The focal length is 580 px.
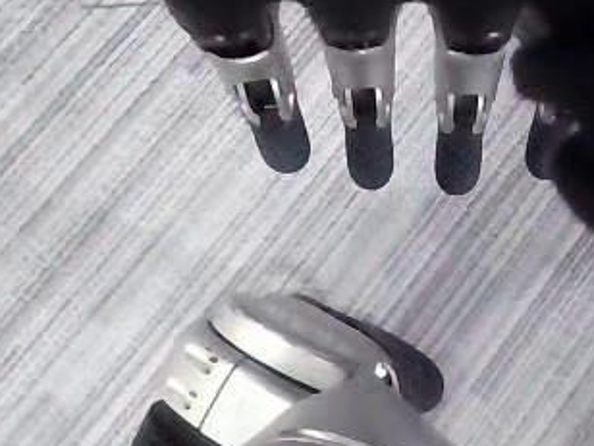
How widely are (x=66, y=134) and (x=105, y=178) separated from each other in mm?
52

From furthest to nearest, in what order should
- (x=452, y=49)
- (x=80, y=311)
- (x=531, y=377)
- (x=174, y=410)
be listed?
(x=80, y=311), (x=531, y=377), (x=174, y=410), (x=452, y=49)

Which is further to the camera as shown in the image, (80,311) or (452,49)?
(80,311)

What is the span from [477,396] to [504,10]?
51.2cm

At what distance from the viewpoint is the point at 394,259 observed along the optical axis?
58.4 centimetres

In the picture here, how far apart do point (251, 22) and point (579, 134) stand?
0.069m

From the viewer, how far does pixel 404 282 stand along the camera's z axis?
578mm

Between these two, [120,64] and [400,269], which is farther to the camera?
[120,64]

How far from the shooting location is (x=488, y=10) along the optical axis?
3.94 inches

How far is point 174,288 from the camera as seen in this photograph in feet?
1.939

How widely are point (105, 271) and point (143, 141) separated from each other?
0.127 m

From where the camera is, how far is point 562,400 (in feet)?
1.766

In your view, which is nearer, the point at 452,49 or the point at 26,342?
the point at 452,49

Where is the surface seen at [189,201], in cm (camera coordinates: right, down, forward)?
(-9.7, -1.7, 60.6)

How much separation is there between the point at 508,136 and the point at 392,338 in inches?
9.61

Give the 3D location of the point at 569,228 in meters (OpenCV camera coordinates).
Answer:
(0.283, 0.002, 0.574)

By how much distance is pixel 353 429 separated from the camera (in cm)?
22.0

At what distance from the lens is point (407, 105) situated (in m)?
0.613

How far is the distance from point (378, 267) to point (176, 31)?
29.4cm

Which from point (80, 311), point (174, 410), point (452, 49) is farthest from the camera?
point (80, 311)

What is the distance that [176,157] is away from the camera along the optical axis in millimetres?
615

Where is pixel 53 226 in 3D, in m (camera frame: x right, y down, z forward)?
(-0.215, 0.009, 0.608)

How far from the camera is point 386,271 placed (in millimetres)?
582
